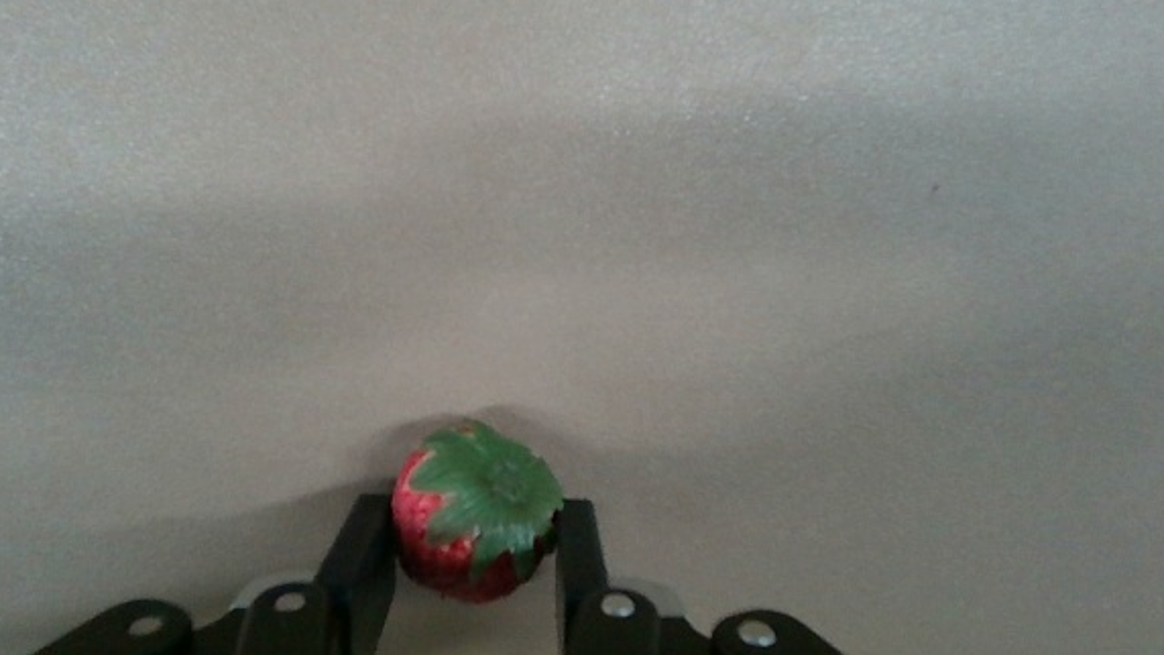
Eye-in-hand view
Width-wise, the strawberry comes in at 3.1 cm.
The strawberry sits 14.2 cm from the camera.
